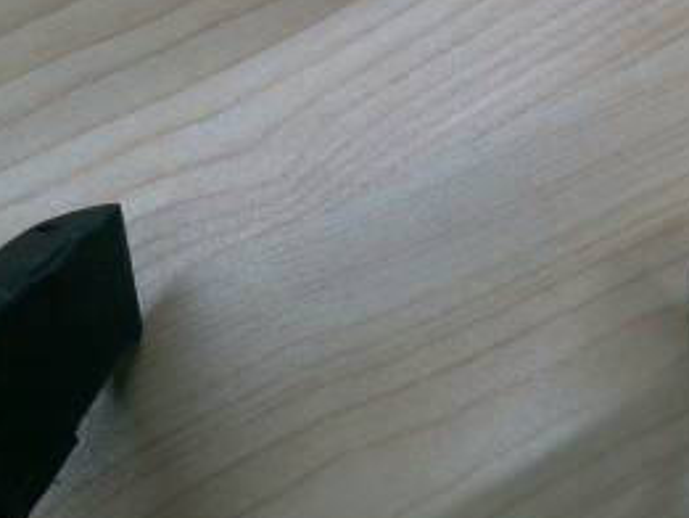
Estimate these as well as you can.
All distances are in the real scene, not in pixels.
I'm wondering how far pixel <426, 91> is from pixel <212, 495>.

About 83 mm, straight-line.

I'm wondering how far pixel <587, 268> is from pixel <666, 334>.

About 17 mm, straight-line.

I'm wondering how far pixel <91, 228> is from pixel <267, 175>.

About 39 mm, straight-line.

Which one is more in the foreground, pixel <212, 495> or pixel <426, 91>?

I'd say pixel <212, 495>.

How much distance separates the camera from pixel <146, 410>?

Looks like 96 mm.

